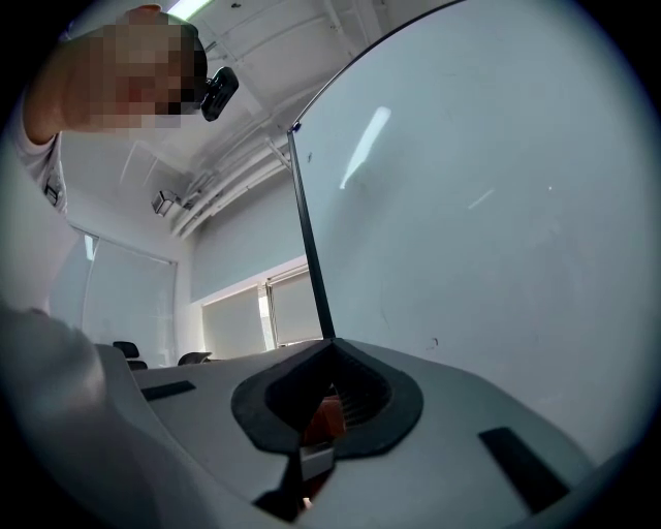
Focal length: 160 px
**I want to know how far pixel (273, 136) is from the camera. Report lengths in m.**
The depth is 1.677 m.

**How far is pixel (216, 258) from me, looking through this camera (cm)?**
Its depth is about 176.6 cm.

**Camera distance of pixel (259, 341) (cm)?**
Its depth is about 144.3 cm.

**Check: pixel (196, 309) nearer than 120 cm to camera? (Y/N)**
N

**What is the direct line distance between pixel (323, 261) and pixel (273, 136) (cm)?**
Approximately 237.1 cm.

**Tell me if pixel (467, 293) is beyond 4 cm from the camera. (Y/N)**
Y

